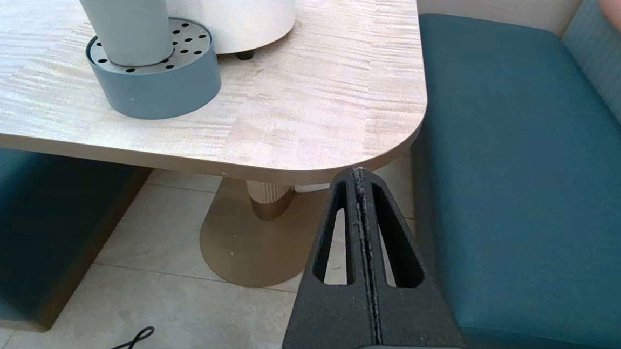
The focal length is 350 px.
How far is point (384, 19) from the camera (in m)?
0.478
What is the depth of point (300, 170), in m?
0.300
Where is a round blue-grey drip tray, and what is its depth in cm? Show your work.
Location: (158, 90)
Edge pixels: (100, 85), (216, 56)
Span in pixels = √((216 - 100)² + (85 - 56)²) = 120 px
True span ≈ 11.1 cm
Distance from the camera = focal length × true span / span in pixels = 350 × 11.1 / 120 = 32.4 cm
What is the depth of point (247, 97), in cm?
37.1
